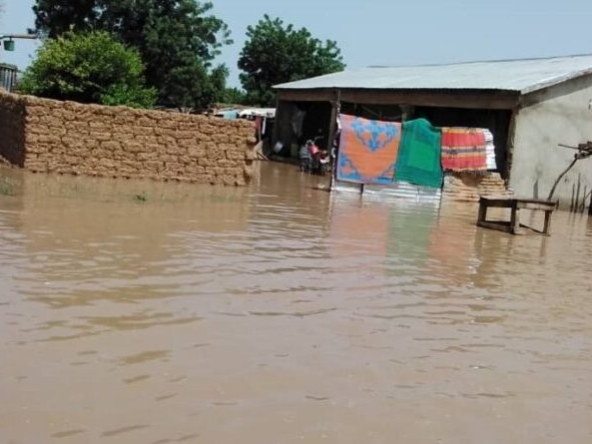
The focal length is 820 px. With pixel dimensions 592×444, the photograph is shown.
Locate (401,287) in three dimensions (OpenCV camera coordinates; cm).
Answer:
(91, 57, 705)

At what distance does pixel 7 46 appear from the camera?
63.9ft

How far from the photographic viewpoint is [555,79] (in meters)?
17.3

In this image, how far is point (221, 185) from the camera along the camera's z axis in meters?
14.7

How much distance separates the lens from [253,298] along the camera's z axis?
20.0 feet

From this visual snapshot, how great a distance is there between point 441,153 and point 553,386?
12.2 meters

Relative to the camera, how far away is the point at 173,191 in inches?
517

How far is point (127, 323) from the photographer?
503 cm

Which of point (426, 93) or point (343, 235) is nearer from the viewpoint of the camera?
point (343, 235)

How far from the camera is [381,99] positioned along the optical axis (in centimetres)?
2163

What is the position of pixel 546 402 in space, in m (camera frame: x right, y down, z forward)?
(1.33, 0.96, 4.33)

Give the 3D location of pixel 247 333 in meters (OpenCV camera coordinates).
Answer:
(-0.30, 0.69, 5.09)

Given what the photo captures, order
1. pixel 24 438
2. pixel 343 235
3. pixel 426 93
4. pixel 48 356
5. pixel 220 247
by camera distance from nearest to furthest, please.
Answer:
pixel 24 438 → pixel 48 356 → pixel 220 247 → pixel 343 235 → pixel 426 93

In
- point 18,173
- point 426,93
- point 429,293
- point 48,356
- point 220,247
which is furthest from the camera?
point 426,93

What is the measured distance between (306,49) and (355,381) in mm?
35047

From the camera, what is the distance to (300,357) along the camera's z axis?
4703mm

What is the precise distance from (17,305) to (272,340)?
164cm

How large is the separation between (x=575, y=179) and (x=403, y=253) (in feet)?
36.3

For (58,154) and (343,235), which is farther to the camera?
(58,154)

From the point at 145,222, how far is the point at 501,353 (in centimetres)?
511

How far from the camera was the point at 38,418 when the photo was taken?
11.5 ft

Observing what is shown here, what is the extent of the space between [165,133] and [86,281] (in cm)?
861

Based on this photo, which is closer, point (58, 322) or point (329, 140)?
point (58, 322)
